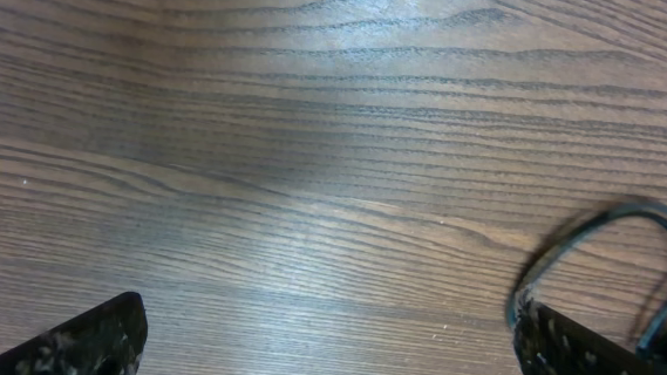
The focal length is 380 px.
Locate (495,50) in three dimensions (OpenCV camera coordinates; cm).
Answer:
(8.8, -7.4, 20.3)

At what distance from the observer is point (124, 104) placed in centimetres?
19.0

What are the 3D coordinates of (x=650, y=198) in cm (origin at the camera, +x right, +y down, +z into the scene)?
(21.6, 0.8, 25.5)

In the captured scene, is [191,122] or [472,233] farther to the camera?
[472,233]

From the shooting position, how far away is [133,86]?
0.614 ft

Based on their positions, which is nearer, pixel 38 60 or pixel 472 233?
pixel 38 60

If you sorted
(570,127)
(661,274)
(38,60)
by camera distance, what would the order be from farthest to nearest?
1. (661,274)
2. (570,127)
3. (38,60)

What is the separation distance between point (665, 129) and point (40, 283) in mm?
392

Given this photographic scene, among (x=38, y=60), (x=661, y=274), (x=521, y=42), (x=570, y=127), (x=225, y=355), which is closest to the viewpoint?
(x=38, y=60)

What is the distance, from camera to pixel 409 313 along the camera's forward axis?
267 millimetres

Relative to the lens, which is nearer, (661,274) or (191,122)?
(191,122)

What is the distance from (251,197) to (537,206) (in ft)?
0.596

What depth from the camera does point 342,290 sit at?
0.825 ft

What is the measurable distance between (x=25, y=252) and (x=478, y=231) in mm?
270

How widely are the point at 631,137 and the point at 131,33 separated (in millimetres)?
291

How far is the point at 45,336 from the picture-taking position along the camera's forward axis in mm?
69

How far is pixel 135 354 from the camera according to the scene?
92 mm

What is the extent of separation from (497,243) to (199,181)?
192 mm

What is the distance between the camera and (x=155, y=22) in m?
0.178

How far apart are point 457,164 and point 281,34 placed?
0.124 meters

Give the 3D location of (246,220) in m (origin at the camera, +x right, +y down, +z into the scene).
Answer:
(-0.051, 0.019, 0.223)

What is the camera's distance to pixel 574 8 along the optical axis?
200 millimetres

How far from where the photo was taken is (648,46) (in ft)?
0.701
